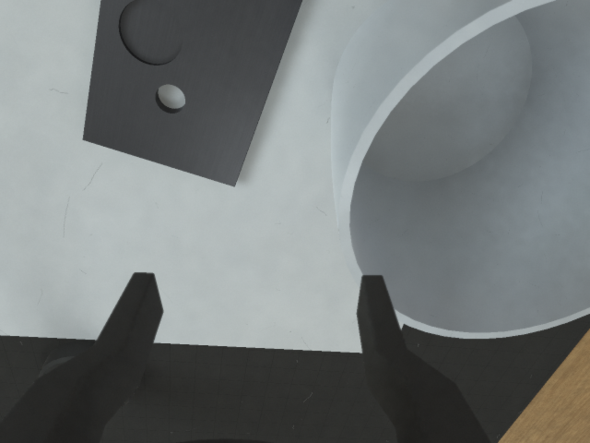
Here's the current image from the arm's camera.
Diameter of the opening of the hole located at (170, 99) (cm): 1.9 cm
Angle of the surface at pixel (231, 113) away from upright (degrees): 90°
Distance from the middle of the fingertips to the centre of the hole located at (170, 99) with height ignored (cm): 6.0 cm
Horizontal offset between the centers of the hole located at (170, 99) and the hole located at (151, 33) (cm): 4.0 cm
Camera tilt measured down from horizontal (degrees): 55°
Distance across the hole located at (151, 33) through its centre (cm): 3.7 cm
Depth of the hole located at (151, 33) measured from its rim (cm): 0.4 cm
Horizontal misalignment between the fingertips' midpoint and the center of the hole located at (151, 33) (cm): 7.6 cm
